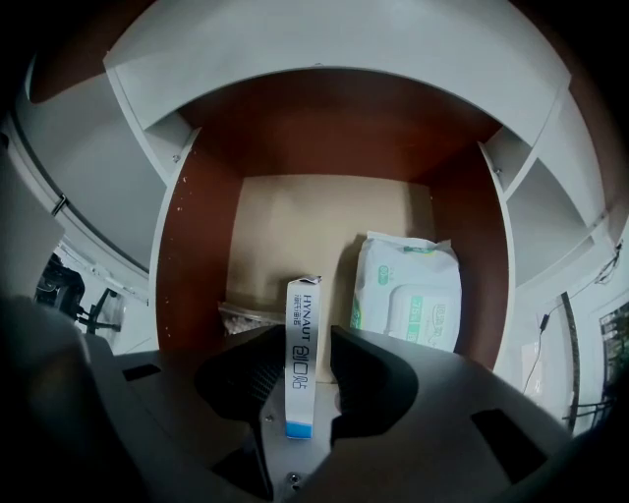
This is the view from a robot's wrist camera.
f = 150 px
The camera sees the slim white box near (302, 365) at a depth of 8.2 cm.
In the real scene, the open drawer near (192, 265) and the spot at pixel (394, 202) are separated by 24.7 cm, point to point.
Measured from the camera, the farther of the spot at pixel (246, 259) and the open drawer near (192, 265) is the spot at pixel (246, 259).
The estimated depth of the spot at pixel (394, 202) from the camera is 18.0 cm.
